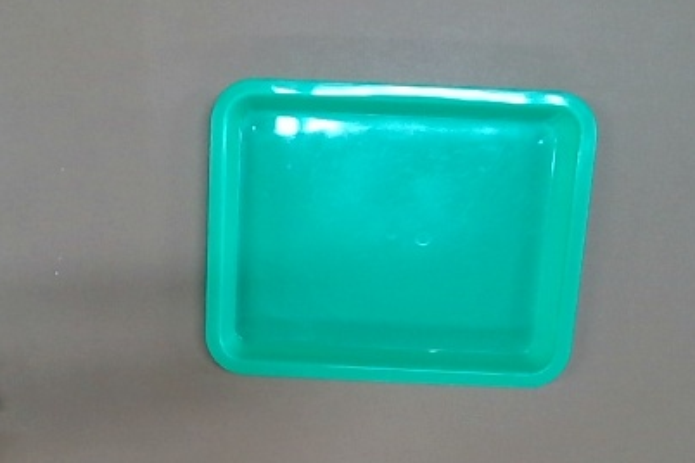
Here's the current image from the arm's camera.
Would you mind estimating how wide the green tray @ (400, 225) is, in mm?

332 millimeters wide.

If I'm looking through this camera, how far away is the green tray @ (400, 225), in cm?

It's roughly 61.5 centimeters from the lens.

